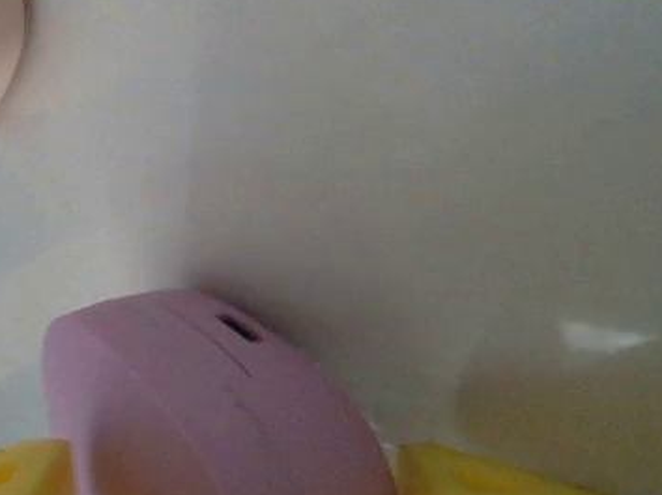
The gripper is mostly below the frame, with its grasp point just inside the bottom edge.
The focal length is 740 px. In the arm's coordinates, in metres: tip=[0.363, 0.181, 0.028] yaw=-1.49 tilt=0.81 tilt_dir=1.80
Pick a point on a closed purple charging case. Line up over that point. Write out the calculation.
Closed purple charging case: pixel (221, 475)
Where the gripper would land: (236, 475)
Error right in the image ≈ 0.007 m (measured in the arm's xy plane; from this camera angle, the point appears left of the landing spot)
Error up in the image ≈ 0.014 m
Image right, in the arm's axes = (cos(yaw), sin(yaw)) = (cos(-1.49), sin(-1.49)) = (0.081, -0.997)
Image up, in the arm's axes = (-sin(yaw), cos(yaw)) = (0.997, 0.081)
Move = error right × image right + error up × image up = 0.007 × (0.081, -0.997) + 0.014 × (0.997, 0.081) = (0.015, -0.006) m
New position = tip + move = (0.363, 0.181) + (0.015, -0.006) = (0.378, 0.175) m
Distance to move = √(0.015² + (-0.006)²) = 0.016 m
Lined up before the move (within 0.02 m)? 0.016 < 0.02, so yes
